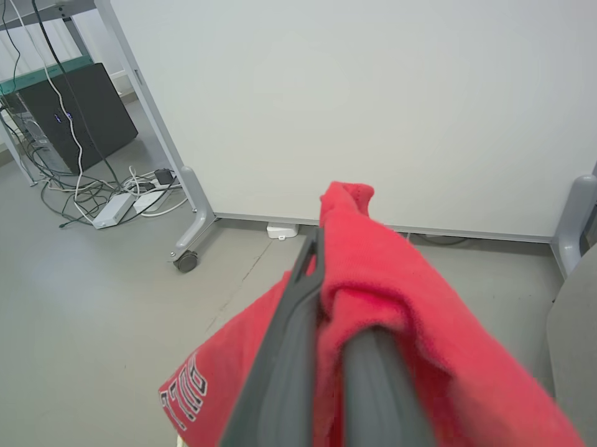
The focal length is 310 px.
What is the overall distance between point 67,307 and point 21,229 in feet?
2.344

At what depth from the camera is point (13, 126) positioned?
5.078ft

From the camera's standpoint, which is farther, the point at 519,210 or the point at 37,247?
the point at 37,247

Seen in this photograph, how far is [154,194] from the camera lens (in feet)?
4.352

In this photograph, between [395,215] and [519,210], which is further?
[395,215]

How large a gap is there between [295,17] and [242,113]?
9.59 inches

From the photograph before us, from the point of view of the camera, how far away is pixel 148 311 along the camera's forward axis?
2.720 feet

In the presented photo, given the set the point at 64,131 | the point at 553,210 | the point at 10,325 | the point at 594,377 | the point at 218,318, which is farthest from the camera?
the point at 64,131

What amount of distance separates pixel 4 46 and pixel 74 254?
1293 mm

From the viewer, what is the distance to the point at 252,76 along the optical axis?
0.651 metres

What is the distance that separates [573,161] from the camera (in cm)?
50.6

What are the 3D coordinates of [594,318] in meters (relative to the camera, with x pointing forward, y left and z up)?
(0.303, -0.337, -0.110)

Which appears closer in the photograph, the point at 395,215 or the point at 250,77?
the point at 250,77

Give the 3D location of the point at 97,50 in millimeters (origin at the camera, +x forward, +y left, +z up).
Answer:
(2093, 1328, 1150)

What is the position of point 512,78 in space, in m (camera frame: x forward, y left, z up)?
(0.468, -0.361, 0.247)

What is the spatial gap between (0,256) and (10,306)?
38.3cm

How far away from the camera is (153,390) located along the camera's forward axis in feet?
2.110

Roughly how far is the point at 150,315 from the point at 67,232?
2.324ft

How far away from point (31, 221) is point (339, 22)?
5.085 feet

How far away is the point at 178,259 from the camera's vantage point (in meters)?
0.894

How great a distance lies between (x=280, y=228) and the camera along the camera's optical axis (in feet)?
3.083

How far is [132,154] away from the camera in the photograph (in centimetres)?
180.0

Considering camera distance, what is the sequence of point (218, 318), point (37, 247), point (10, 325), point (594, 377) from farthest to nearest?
1. point (37, 247)
2. point (10, 325)
3. point (218, 318)
4. point (594, 377)
